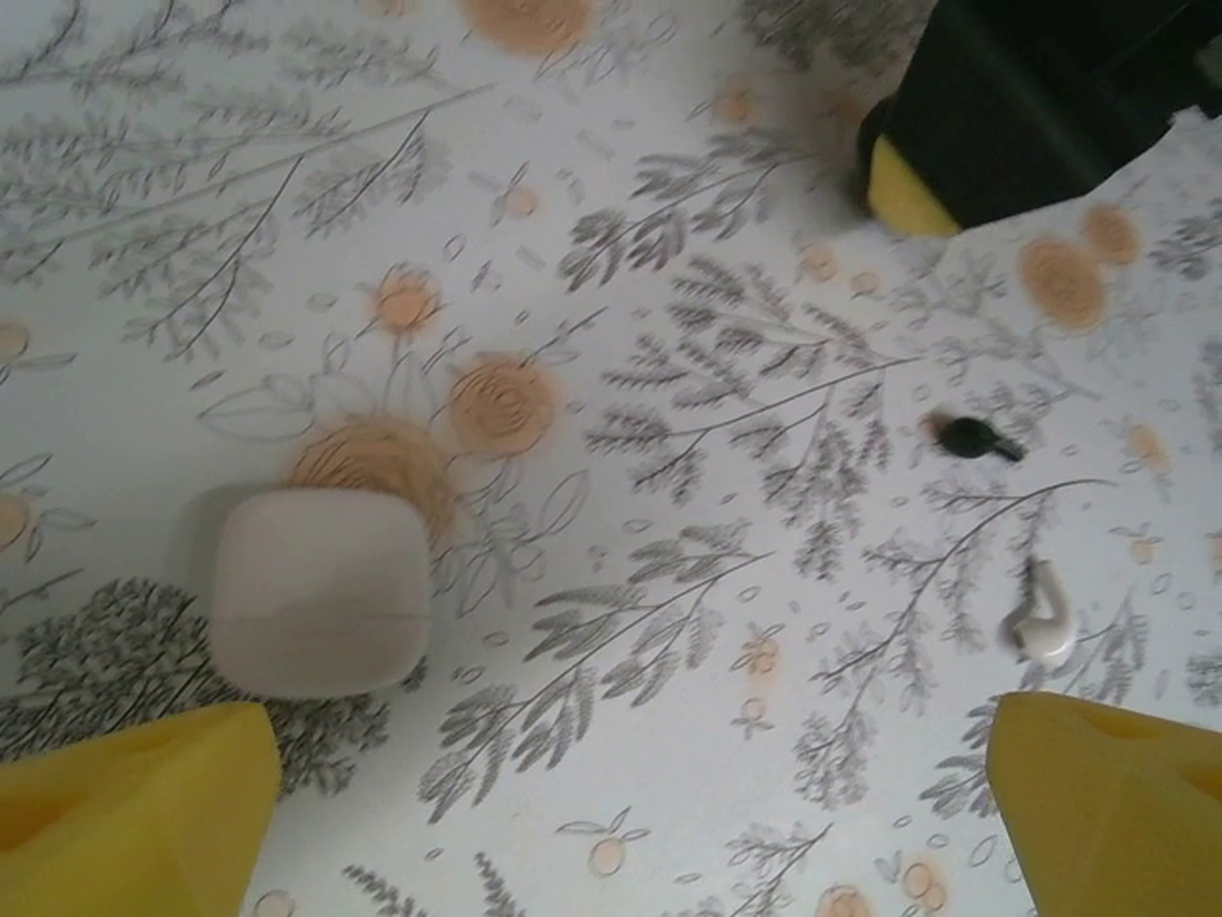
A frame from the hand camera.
Tell me the width of the white charging case in the real world. Use centimetres. -> 4.4 centimetres
I'd like the distance from the camera to the white charging case. Use centimetres. -> 15.7 centimetres
